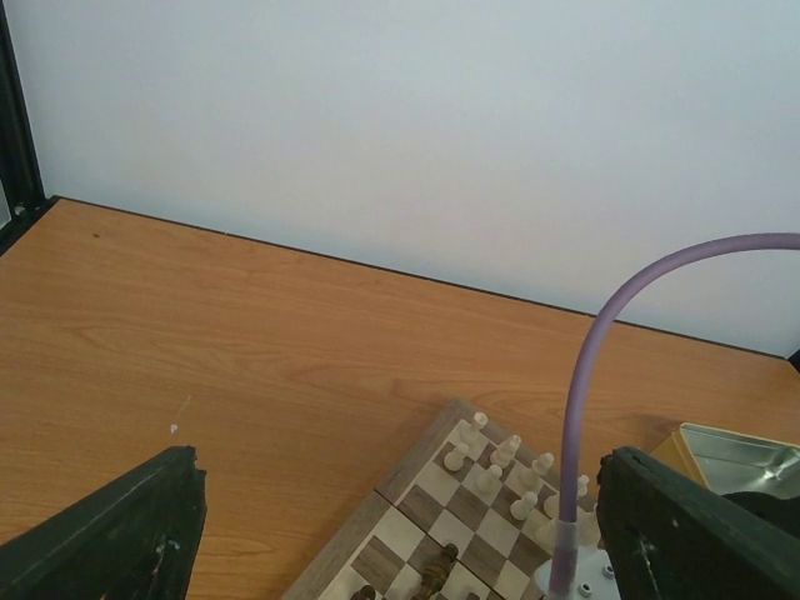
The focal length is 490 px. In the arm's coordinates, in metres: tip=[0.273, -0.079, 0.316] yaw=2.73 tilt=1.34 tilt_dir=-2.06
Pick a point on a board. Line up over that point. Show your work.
Board: at (426, 506)
Where the gripper would land: below the picture
Gap right in the picture: about 0.110 m
Gap up in the picture: about 0.154 m
Picture right, in the arm's axes = (cos(yaw), sin(yaw)) = (cos(2.73), sin(2.73)) = (-0.916, 0.400)
Picture up, in the arm's axes = (-sin(yaw), cos(yaw)) = (-0.400, -0.916)
Move = gap right * picture right + gap up * picture up = 0.110 * (-0.916, 0.400) + 0.154 * (-0.400, -0.916) = (-0.162, -0.097) m
Target = tip + move = (0.273, -0.079) + (-0.162, -0.097) = (0.111, -0.176) m
Length of the move = sqrt((-0.162)^2 + (-0.097)^2) = 0.189 m
Lined up already (within 0.02 m)? 0.189 >= 0.02, so no
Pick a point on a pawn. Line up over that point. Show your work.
Pawn: at (454, 459)
Where the gripper would land: below the picture
Gap right in the picture: about 0.133 m
Gap up in the picture: about 0.195 m
Picture right, in the arm's axes = (cos(yaw), sin(yaw)) = (cos(2.73), sin(2.73)) = (-0.916, 0.400)
Picture up, in the arm's axes = (-sin(yaw), cos(yaw)) = (-0.400, -0.916)
Move = gap right * picture right + gap up * picture up = 0.133 * (-0.916, 0.400) + 0.195 * (-0.400, -0.916) = (-0.200, -0.125) m
Target = tip + move = (0.273, -0.079) + (-0.200, -0.125) = (0.073, -0.204) m
Length of the move = sqrt((-0.200)^2 + (-0.125)^2) = 0.236 m
Lined up already (within 0.02 m)? 0.236 >= 0.02, so no
